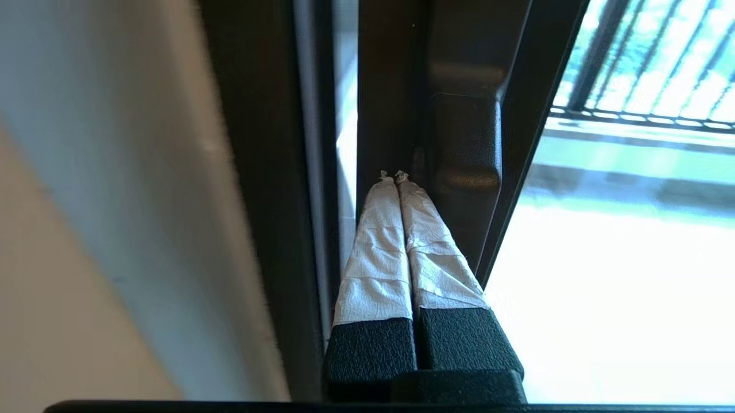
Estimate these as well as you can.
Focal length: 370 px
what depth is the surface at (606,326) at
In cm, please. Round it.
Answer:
About 130 centimetres from the camera.
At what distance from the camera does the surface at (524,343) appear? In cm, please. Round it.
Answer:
The depth is 124 centimetres.
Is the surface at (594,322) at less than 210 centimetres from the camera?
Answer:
Yes.
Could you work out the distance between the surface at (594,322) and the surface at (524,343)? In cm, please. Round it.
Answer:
I get 29 centimetres.
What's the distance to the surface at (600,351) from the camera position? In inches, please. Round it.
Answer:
It's roughly 49 inches from the lens.
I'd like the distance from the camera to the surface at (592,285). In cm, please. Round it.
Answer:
Roughly 142 centimetres from the viewpoint.
